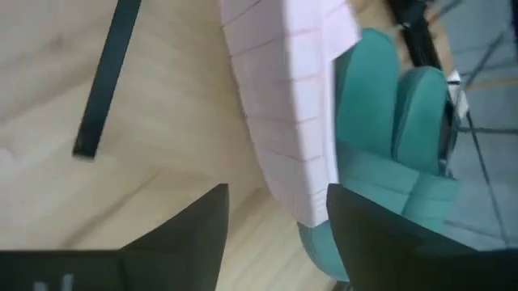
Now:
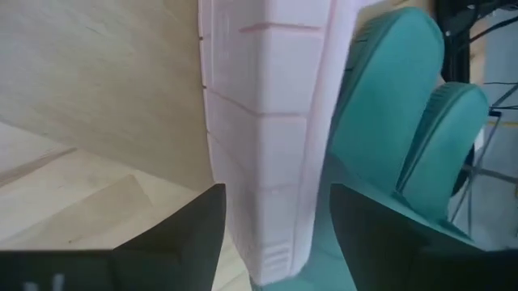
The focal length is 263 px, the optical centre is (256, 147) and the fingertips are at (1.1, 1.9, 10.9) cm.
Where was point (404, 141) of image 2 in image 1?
[386, 121]
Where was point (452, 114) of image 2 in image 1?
[418, 93]
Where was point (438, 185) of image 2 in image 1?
[424, 147]
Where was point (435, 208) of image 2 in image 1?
[427, 166]
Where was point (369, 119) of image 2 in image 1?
[357, 112]
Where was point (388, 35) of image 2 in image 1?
[355, 51]
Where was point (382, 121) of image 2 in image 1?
[366, 111]
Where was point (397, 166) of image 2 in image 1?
[387, 138]
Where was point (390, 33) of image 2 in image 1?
[356, 49]
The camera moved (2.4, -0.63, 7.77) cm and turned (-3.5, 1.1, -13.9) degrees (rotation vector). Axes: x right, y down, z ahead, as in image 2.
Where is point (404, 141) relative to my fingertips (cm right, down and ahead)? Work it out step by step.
In image 1: (386, 121)
Lens distortion: small
Without the rotation = (386, 121) rotated by (3.5, -1.1, 13.9) degrees = (385, 136)
Disparity in x = 385 - 404 = -19 px
Pixels from centre = 385 - 256 = 129 px
Depth = (focal length * move right - pixels from centre * move ahead) / disparity = (263 * 2.4 - 129 * 7.77) / (-19) = (631.2 - 1002.33) / (-19) = -371.13 / (-19) = 19.5 cm
Right of the camera = (x - centre x) * depth / focal length = (404 - 256) * 19.5 / 263 = 11.0 cm
Down from the camera = (y - centre y) * depth / focal length = (141 - 147) * 19.5 / 263 = -0.4 cm
From the fingertips = (right, down, depth) - fingertips = (11.0, -0.4, 19.5) - (1.1, 1.9, 10.9) = (9.9, -2.3, 8.6) cm
Between the fingers? no
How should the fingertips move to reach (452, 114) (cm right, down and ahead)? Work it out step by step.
In image 1: (418, 93)
Lens distortion: small
Without the rotation = (418, 93) rotated by (3.5, -1.1, 13.9) degrees = (423, 117)
Disparity in x = 423 - 452 = -29 px
Pixels from centre = 423 - 256 = 167 px
Depth = (focal length * move right - pixels from centre * move ahead) / disparity = (263 * 2.4 - 167 * 7.77) / (-29) = (631.2 - 1297.59) / (-29) = -666.39 / (-29) = 23.0 cm
Right of the camera ~ 17.4 cm
Down from the camera ~ -2.9 cm
From the fingertips = (right, down, depth) - fingertips = (17.4, -2.9, 23.0) - (1.1, 1.9, 10.9) = (16.3, -4.8, 12.1) cm
Between the fingers? no
